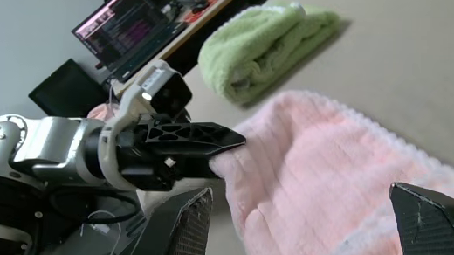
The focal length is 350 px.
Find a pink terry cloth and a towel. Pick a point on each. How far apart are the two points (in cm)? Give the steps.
Pink terry cloth: pixel (312, 175), depth: about 24.0 cm
Towel: pixel (255, 47), depth: about 38.7 cm
Offset in the image plane: about 15.0 cm
Depth offset = 38.7 - 24.0 = 14.7 cm
Total distance = sqrt(offset in the image plane^2 + depth offset^2) = sqrt(15.0^2 + 14.7^2) = 21.0 cm
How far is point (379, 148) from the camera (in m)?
0.226
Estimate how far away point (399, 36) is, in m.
0.321
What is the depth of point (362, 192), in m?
0.205
